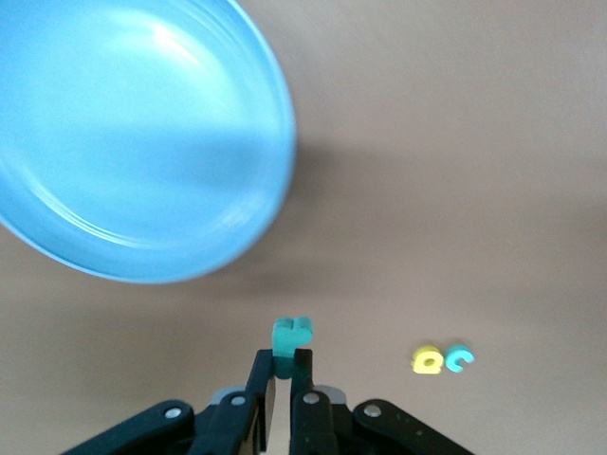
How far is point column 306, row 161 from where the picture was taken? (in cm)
Around 25.4 centimeters.
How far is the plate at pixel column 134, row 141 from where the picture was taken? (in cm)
Around 23.5 centimeters.
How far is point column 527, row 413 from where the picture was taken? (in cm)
Around 37.7 centimeters.
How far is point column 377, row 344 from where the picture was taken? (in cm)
Around 32.4 centimeters.
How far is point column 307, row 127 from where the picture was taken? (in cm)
Around 24.5 centimeters.
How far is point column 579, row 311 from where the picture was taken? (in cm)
Around 32.7 centimeters.
